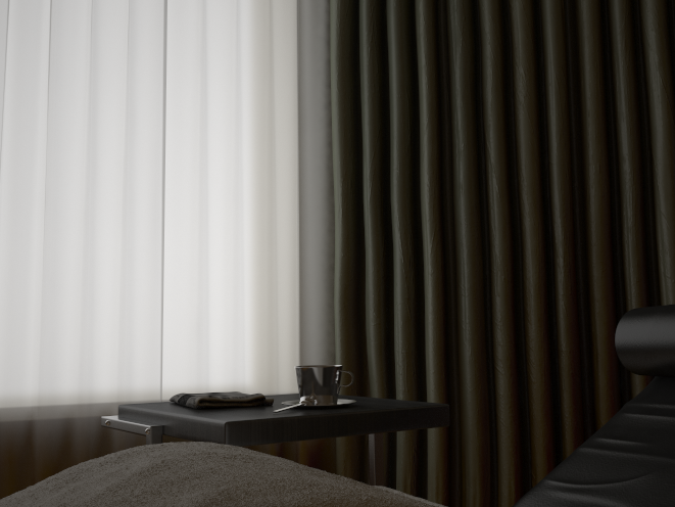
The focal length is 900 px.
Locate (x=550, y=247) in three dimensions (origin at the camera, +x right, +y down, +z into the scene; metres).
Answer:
(0.63, -0.02, 2.66)

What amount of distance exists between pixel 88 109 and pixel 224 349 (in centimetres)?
80

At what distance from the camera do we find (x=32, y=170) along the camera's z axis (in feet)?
8.30

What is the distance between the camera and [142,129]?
105 inches

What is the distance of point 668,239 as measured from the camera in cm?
249

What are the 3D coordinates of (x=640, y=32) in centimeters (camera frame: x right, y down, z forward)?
(90, -66, 262)

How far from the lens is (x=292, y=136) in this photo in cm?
289

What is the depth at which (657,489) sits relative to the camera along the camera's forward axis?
4.62 ft

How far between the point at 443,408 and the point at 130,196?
1225mm

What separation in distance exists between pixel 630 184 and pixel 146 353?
1.46 metres

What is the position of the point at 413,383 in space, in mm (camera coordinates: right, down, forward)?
(222, 379, 2653)

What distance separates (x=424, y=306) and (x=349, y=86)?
728 mm

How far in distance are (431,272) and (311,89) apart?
2.41 feet

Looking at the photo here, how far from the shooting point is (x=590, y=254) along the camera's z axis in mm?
2577

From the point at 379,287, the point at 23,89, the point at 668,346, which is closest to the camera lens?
the point at 668,346

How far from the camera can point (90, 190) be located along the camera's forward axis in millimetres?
2563

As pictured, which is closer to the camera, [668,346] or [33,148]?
[668,346]

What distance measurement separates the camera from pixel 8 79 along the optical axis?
8.33ft

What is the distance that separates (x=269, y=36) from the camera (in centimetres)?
284

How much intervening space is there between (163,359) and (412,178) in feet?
2.98

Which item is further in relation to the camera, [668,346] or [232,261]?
[232,261]

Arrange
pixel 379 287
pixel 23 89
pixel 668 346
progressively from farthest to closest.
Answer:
pixel 379 287 > pixel 23 89 > pixel 668 346

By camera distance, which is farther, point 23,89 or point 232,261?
point 232,261
